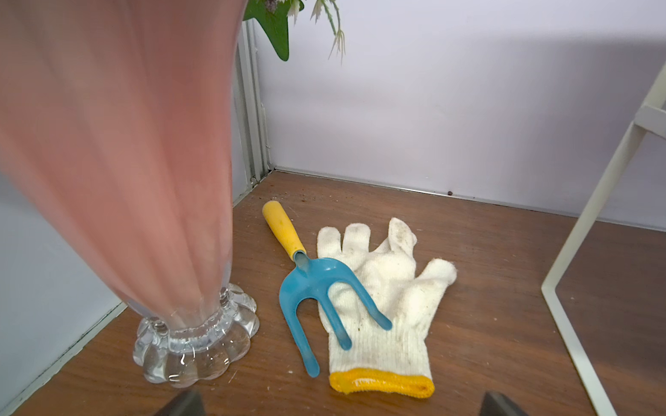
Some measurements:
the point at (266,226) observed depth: 0.372 meters
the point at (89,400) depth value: 0.201 meters
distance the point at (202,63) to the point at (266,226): 0.268 meters
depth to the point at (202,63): 0.117 meters
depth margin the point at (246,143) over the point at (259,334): 0.223 meters
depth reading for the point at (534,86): 0.386 meters
